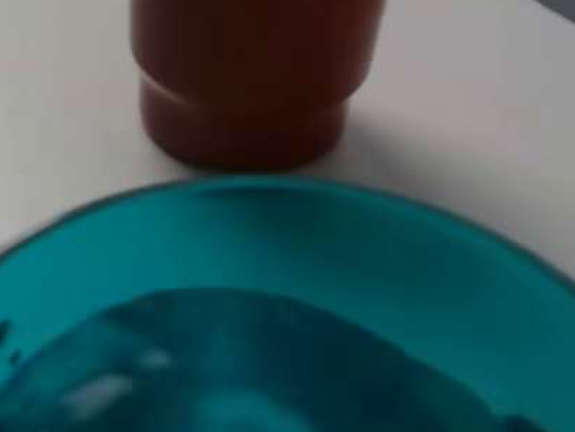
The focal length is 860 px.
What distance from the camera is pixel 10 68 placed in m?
0.292

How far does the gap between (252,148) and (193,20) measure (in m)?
0.046

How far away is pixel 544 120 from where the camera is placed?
12.51 inches

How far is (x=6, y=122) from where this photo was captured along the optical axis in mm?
267

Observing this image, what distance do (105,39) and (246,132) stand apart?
0.088 meters

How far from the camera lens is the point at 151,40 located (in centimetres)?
24.8

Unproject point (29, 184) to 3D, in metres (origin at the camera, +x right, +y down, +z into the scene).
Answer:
(-0.074, -0.009, 0.245)

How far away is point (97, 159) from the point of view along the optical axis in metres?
0.260

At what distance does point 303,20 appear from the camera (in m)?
0.239

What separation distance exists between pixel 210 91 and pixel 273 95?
0.018 m

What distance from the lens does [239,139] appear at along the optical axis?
0.263 meters

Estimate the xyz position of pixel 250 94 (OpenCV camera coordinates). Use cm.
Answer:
(-1.1, -3.5, 25.2)

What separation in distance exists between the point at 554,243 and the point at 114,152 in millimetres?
135

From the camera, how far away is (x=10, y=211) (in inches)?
9.24
